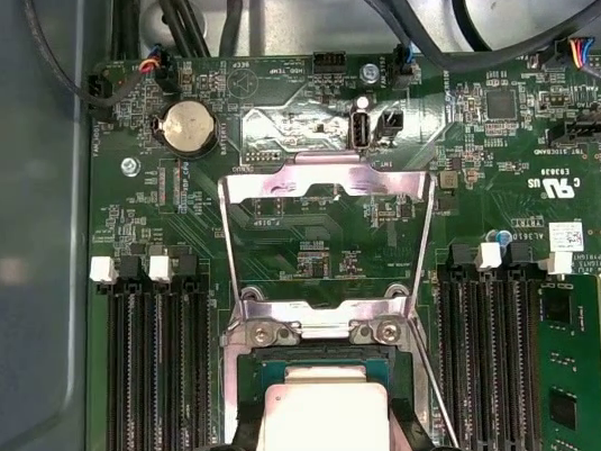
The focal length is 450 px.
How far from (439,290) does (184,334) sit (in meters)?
0.097

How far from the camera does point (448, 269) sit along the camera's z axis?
165 mm

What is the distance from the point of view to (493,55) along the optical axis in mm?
170

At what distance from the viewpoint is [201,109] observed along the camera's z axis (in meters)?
0.172

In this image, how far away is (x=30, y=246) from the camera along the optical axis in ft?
0.458

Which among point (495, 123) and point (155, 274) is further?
point (495, 123)

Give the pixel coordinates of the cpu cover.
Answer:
(326,179)

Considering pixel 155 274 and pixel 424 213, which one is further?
pixel 424 213

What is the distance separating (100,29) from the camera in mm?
190

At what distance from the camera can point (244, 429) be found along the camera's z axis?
0.129 meters

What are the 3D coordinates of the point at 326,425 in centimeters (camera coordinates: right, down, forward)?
(0.9, 6.8, 15.0)

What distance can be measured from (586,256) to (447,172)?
6.3 centimetres

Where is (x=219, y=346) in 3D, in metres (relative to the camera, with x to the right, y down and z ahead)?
(-0.030, 0.046, 0.166)

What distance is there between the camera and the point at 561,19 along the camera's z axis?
194mm

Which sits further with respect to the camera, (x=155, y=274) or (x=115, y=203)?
(x=115, y=203)

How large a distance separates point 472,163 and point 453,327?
0.209ft

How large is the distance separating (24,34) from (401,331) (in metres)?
0.160

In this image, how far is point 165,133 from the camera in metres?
0.171
